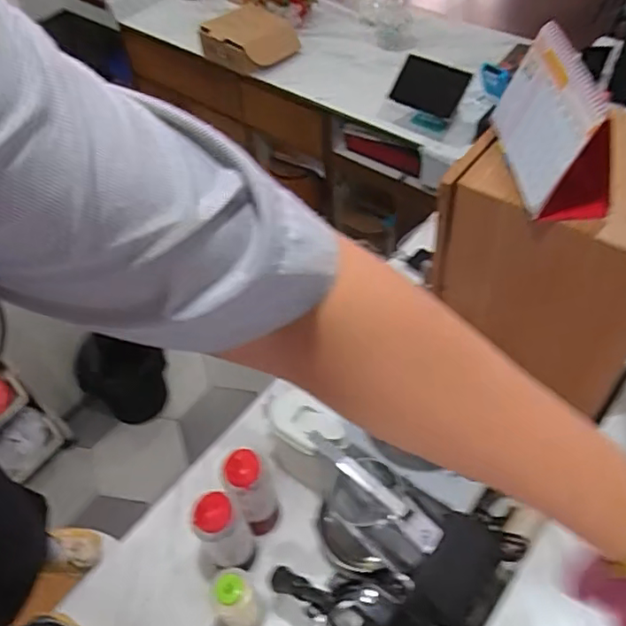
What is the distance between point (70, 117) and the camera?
7.86 inches

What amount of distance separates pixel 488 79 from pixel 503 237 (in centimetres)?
170.3

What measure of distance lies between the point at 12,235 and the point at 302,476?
0.991 metres

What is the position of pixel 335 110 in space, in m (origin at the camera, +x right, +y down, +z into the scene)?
(0.081, -0.738, 2.105)

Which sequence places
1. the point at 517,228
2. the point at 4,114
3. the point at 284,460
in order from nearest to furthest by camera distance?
the point at 4,114
the point at 517,228
the point at 284,460

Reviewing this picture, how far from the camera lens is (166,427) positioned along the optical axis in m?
2.306

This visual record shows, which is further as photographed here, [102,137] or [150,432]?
[150,432]

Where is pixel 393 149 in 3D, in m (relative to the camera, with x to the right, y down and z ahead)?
(0.291, -0.592, 2.095)

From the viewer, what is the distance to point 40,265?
0.220 meters

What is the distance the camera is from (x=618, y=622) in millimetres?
754

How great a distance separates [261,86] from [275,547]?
1666mm

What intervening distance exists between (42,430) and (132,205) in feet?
7.035

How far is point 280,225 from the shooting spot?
0.828 ft

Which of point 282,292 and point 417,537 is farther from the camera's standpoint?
point 417,537

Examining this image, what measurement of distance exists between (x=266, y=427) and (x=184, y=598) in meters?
0.333

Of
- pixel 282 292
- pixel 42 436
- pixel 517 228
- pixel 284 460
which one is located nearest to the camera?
pixel 282 292

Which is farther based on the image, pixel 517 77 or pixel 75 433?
pixel 75 433

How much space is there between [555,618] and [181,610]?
59.5 cm

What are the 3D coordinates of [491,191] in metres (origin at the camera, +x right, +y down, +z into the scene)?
(0.256, -0.173, 0.829)

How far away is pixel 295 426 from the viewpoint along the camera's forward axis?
1011 millimetres

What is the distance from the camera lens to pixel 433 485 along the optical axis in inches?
40.37

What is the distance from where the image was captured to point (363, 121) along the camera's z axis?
208.2cm

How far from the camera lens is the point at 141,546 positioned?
3.534 ft
